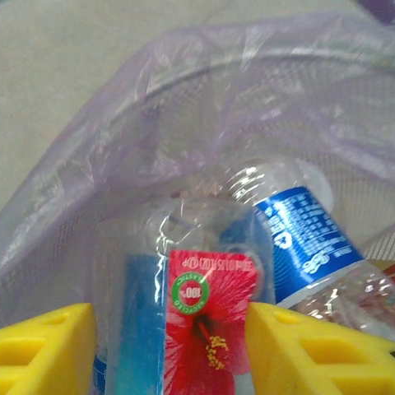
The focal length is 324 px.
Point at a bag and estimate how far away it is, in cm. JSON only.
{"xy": [116, 148], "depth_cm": 10.1}
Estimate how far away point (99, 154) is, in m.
0.10
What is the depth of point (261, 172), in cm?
14.9
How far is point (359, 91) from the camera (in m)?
0.14
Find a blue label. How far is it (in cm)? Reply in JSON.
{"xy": [304, 239], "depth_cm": 13.6}
